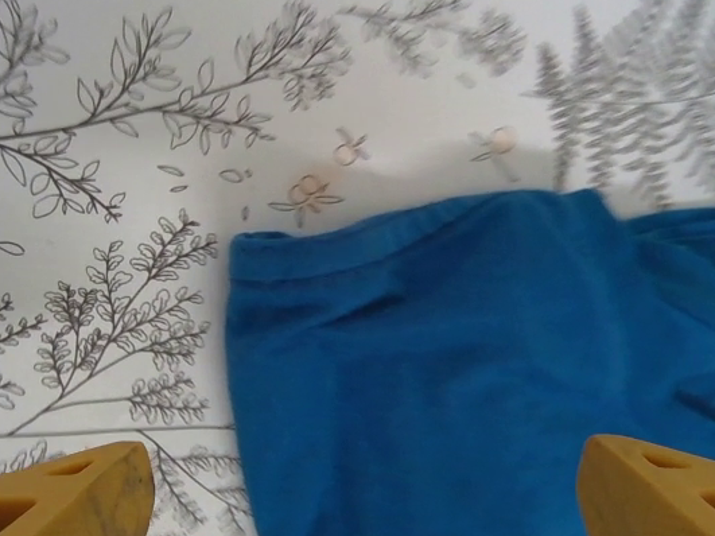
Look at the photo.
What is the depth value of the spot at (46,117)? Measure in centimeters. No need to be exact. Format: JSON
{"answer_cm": 11}
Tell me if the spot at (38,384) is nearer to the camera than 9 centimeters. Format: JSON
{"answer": false}
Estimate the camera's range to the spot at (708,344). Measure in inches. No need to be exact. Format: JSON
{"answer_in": 7}
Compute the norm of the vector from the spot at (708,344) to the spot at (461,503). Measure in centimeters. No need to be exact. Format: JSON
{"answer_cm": 10}
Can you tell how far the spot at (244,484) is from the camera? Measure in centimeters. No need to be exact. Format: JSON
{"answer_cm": 14}
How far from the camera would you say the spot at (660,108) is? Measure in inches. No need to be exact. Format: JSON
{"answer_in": 7}
